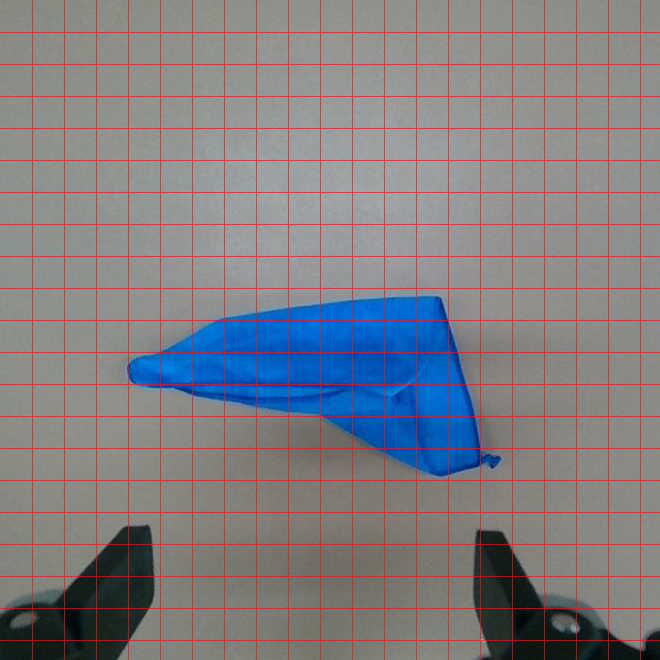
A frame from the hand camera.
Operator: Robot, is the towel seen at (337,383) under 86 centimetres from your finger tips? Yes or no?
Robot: yes
